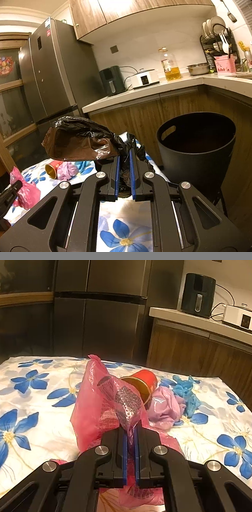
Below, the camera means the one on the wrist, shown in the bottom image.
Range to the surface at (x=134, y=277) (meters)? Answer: Around 0.707 meters.
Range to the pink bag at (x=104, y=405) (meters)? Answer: Around 0.116 meters.
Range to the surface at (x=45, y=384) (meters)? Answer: Around 0.328 meters.
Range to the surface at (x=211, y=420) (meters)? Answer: Around 0.296 meters.
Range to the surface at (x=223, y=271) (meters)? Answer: Around 0.949 meters.
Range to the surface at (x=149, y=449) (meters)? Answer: Around 0.079 meters.
